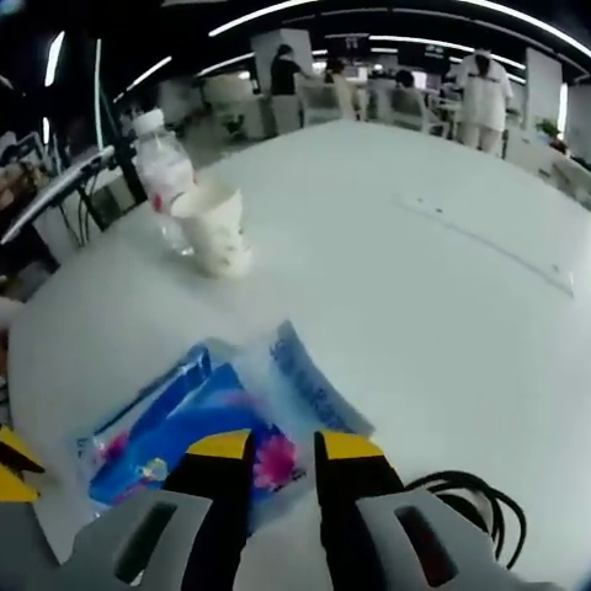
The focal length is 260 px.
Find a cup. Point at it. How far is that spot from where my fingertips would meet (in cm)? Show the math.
Where the fingertips would meet: pixel (299, 414), depth ≈ 12.8 cm
Cup: pixel (209, 240), depth ≈ 22.0 cm
Ahead = object depth − fingertip depth = 22.0 − 12.8 = 9.2 cm
Right of the fingertips ≈ -7.1 cm
Down from the fingertips ≈ -11.5 cm
Straight-line distance = √(ahead² + right² + down²) = √(9.2² + (-7.1)² + (-11.5)²) = 16.3 cm
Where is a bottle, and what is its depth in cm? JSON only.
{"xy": [165, 171], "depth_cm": 21.8}
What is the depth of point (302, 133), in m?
0.651
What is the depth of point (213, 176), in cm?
48.2
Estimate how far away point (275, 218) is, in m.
0.322
